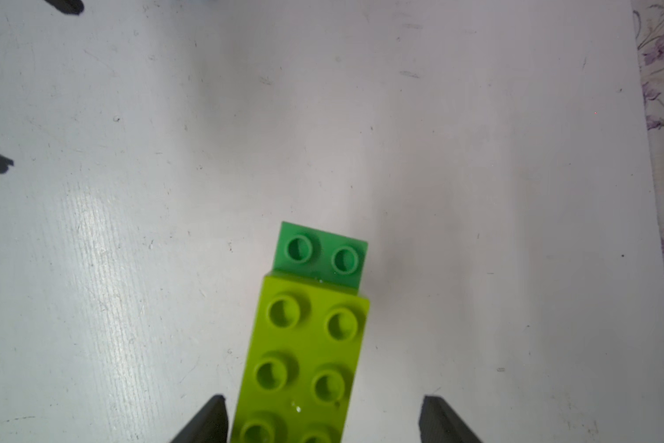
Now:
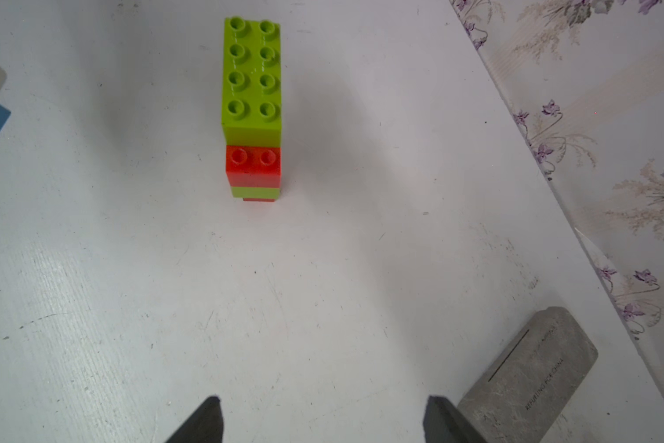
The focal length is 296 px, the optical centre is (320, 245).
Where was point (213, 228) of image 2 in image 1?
[231, 344]
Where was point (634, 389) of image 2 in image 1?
out of view
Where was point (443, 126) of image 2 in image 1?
[562, 252]
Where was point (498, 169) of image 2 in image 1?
[616, 325]
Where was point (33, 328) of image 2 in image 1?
[8, 427]
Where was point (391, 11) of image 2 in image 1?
[545, 58]
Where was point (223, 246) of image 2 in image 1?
[239, 368]
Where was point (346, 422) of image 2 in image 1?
out of view
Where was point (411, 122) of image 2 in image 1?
[522, 239]
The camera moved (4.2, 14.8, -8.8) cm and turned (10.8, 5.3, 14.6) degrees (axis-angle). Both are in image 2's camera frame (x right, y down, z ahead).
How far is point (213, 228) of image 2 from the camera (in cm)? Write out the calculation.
Match in image 1: (231, 344)
Lens distortion: small
With the camera's turn undone = (231, 344) rotated by (-10.8, -5.3, -14.6) degrees = (230, 441)
Shift in y = 441 - 228 = 213 px
Pixels from centre = 441 - 245 = 196 px
Depth = (focal length × move down - pixels from centre × move ahead) / shift = (296 × 14.8 - 196 × (-8.8)) / 213 = (4380.8 - (-1724.8)) / 213 = 6105.6 / 213 = 28.7 cm
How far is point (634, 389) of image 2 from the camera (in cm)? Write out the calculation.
Match in image 1: out of view, so can't triangulate
Depth by eye ≈ 36.6 cm
